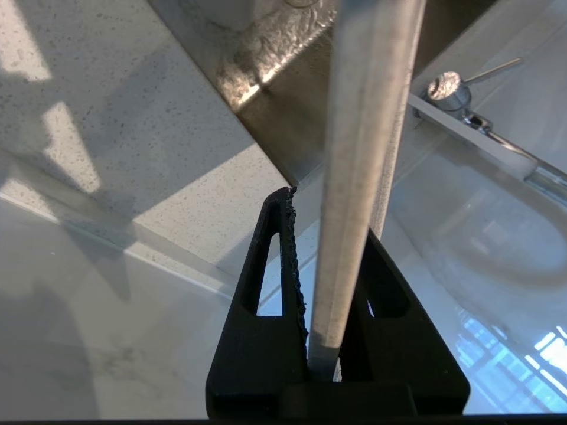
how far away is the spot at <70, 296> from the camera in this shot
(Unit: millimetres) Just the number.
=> 270
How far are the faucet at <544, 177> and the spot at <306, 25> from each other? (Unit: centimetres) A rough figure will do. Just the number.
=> 47
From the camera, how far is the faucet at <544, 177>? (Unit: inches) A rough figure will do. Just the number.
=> 13
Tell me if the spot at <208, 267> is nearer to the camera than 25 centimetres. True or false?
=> False
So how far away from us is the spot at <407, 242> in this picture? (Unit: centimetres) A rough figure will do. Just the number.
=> 56
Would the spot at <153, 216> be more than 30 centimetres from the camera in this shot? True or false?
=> True
